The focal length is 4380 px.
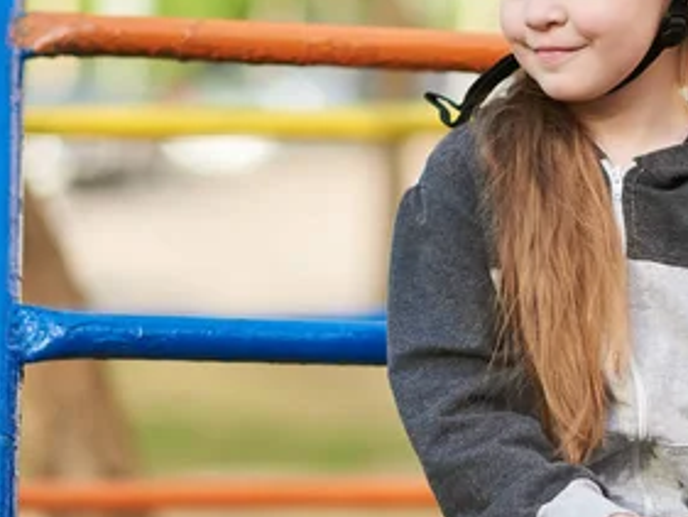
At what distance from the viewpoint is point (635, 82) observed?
13.8ft

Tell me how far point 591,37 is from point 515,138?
0.43 feet

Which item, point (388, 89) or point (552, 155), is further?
point (388, 89)

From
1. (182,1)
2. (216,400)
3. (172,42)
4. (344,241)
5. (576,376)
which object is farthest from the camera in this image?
(182,1)

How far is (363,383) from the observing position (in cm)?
2342

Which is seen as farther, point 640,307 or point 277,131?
point 277,131

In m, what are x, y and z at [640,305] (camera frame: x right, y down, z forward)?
(0.27, 0.04, 4.01)

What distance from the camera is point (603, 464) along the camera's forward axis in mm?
3947

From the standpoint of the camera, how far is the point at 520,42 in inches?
160

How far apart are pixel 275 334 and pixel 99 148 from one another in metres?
46.2

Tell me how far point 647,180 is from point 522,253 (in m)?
0.20

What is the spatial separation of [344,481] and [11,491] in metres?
4.49

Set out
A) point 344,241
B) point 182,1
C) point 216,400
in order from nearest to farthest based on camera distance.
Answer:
point 216,400, point 344,241, point 182,1

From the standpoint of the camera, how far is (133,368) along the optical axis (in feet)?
78.9

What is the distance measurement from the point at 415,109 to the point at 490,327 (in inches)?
215

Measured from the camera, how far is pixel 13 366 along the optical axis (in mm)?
4284

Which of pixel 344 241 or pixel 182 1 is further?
pixel 182 1

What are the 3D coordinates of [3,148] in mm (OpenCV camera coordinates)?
(-352, -114, 4545)

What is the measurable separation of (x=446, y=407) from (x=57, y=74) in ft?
208

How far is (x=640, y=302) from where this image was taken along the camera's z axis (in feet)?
13.2

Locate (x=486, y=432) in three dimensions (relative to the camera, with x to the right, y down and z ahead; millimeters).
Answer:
(124, 152, 3840)

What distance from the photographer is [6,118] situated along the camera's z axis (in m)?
4.59

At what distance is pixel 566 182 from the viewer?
4.05 metres
